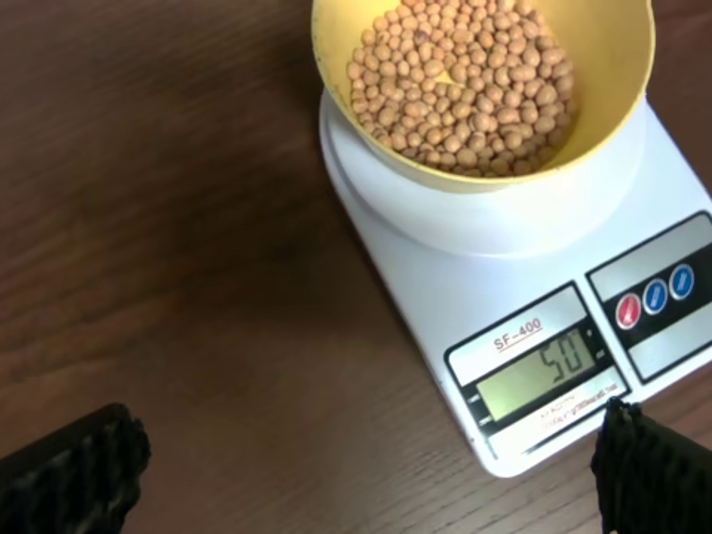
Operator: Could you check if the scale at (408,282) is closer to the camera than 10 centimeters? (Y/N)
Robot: N.
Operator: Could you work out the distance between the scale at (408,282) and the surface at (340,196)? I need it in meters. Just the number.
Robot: 0.051
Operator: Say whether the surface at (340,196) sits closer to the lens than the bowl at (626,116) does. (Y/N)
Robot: N.
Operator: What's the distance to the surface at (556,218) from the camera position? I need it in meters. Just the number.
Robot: 0.201
